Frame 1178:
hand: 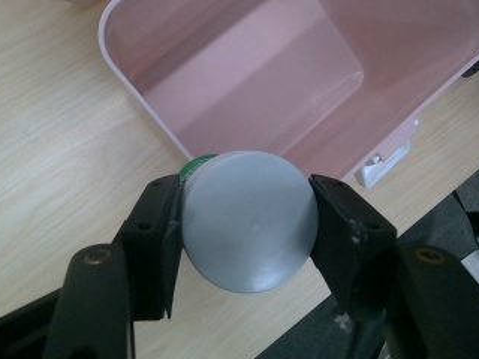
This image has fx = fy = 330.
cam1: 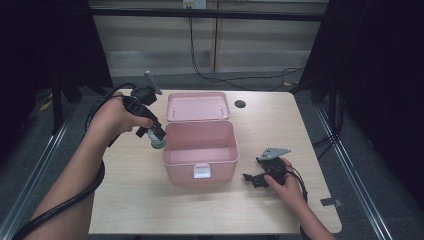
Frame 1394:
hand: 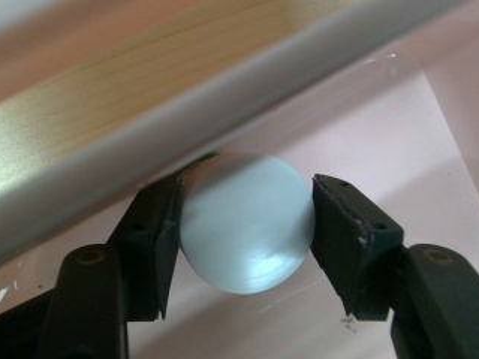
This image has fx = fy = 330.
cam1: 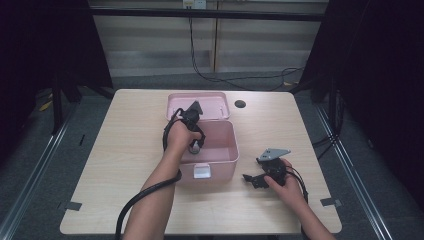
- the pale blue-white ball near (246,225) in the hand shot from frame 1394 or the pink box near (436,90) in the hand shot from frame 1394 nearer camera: the pale blue-white ball
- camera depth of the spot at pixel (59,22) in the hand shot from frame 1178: 264 mm
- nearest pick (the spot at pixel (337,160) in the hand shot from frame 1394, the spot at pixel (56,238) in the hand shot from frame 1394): the spot at pixel (56,238) in the hand shot from frame 1394
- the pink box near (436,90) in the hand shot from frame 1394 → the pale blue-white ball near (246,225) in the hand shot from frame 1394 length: 136 mm
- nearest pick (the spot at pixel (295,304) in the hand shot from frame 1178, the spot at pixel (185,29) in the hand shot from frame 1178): the spot at pixel (185,29) in the hand shot from frame 1178
